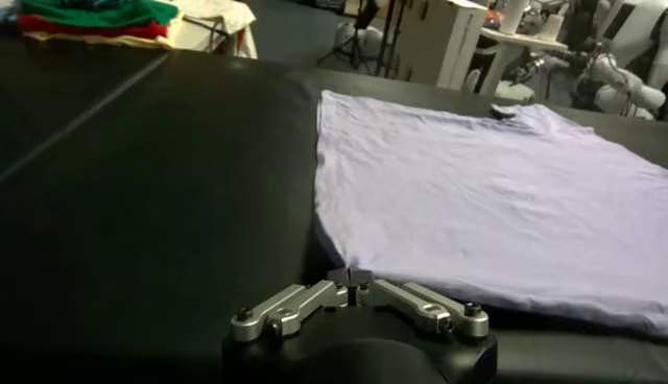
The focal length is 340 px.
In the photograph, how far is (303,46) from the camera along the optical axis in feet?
12.394

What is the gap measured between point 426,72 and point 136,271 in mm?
1511

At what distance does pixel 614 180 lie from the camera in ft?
1.567

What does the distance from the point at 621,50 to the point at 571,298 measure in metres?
2.099

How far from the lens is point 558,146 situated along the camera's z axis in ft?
1.769

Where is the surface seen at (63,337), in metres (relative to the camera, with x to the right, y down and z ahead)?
(-0.162, 0.086, 0.202)

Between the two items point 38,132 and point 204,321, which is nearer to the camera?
point 204,321

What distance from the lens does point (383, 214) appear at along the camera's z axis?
34.0cm

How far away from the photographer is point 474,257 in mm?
308

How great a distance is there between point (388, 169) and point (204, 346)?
0.900ft

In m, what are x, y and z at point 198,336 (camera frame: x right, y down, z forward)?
(-0.086, 0.091, 0.216)

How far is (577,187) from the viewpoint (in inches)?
17.59

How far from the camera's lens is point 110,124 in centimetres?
40.1

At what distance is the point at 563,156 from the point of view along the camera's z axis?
20.39 inches

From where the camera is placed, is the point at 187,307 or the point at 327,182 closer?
the point at 187,307

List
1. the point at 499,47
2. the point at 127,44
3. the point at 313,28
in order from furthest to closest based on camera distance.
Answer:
the point at 313,28 → the point at 499,47 → the point at 127,44

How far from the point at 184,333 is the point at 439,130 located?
0.438 metres
